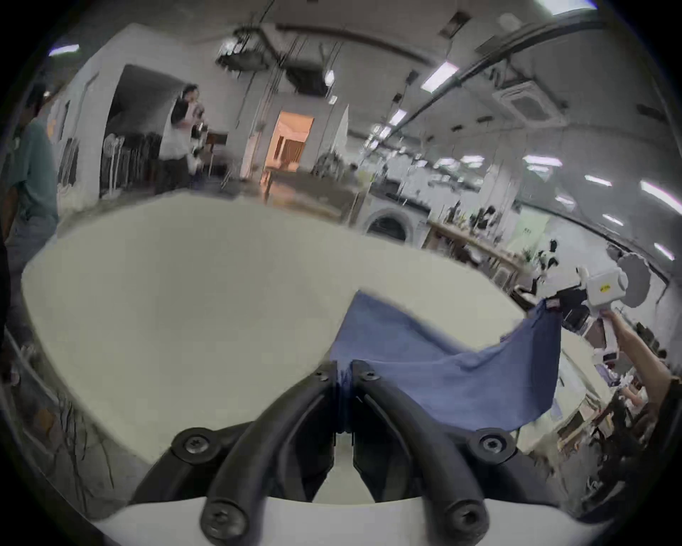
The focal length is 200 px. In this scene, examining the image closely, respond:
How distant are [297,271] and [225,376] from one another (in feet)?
1.117

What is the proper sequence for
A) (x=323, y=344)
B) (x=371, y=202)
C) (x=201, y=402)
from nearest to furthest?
(x=201, y=402), (x=323, y=344), (x=371, y=202)

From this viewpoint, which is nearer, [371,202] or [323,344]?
[323,344]

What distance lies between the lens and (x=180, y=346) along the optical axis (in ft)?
0.757

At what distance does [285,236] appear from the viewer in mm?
714

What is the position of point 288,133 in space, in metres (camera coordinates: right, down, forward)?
(-1.647, -4.404, 5.265)

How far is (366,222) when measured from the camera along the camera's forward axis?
1666 millimetres

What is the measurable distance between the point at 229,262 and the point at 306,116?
21.890 feet

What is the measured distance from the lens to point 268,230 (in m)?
0.716

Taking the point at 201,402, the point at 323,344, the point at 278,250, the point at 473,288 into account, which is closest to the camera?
the point at 201,402

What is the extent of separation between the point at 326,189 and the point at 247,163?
5.165 m

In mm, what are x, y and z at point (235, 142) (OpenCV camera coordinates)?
(-3075, -3835, 4566)

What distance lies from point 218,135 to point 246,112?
1275 mm

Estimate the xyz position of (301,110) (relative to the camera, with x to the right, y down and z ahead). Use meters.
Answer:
(-1.225, -5.052, 4.879)

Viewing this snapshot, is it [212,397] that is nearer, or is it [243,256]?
[212,397]

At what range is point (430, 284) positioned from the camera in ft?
2.526

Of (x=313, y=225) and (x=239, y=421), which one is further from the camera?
(x=313, y=225)

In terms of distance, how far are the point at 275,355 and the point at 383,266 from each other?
57.5 centimetres

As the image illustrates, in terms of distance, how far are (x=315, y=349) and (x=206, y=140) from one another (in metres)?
5.640

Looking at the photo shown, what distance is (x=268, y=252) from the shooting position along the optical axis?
22.24 inches

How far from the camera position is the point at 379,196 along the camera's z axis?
154.8cm

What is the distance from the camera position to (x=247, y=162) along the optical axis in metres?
5.086

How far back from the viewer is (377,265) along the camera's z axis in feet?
2.499
